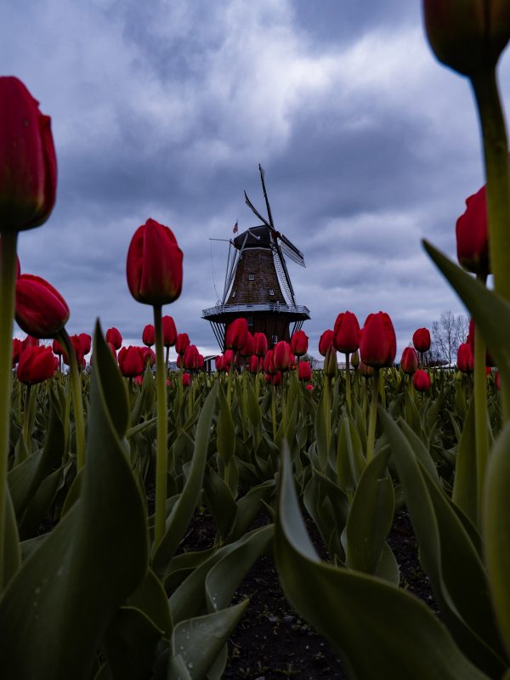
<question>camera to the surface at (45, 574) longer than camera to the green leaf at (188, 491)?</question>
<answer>No</answer>
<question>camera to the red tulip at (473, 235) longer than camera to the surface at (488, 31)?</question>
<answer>Yes</answer>
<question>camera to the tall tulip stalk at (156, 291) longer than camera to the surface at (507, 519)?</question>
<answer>Yes</answer>
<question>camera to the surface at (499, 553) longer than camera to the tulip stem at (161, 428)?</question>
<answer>No</answer>
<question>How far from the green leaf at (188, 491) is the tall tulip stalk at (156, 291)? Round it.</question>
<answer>That's roughly 0.18 m.</answer>
